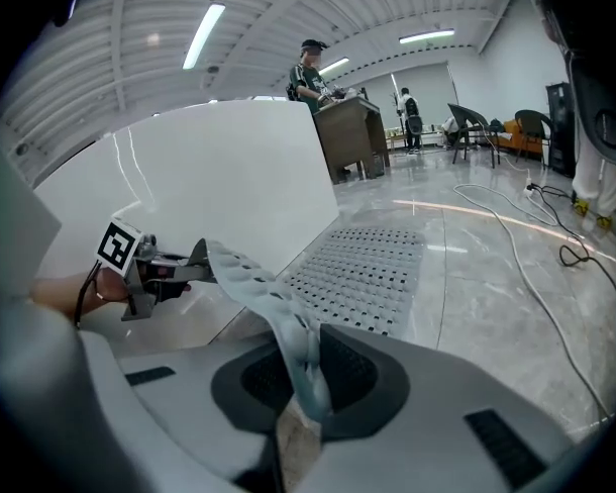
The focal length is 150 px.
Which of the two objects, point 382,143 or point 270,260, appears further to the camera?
point 382,143

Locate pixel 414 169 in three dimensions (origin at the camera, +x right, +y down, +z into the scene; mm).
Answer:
(1012, -750, 1212)

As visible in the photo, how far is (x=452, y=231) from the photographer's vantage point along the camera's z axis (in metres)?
0.389

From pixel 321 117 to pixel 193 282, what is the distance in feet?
4.911

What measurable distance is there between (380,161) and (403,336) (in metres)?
1.455

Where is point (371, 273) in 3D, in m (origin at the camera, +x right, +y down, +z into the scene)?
(0.165, 0.070, 0.382)

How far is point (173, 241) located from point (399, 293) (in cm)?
52.5

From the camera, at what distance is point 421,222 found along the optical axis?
0.490m

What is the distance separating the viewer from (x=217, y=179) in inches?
13.79

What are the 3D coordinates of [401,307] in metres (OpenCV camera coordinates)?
(0.191, 0.124, 0.272)

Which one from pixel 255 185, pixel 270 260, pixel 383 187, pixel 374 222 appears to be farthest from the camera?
pixel 383 187

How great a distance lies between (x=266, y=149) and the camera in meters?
0.438

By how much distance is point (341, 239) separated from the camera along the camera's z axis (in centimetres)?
56.8

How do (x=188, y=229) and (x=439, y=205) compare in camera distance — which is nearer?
(x=188, y=229)

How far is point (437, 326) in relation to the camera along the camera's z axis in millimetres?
211

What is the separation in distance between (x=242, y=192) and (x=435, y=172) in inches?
55.96

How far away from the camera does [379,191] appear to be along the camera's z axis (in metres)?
0.929

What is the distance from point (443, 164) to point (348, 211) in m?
1.370

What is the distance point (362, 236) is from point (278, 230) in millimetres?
296

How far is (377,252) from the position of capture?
1.443 ft

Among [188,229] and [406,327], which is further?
[188,229]

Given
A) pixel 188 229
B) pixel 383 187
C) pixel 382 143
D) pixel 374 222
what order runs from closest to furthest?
pixel 188 229 < pixel 374 222 < pixel 383 187 < pixel 382 143

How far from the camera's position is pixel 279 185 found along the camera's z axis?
0.499m
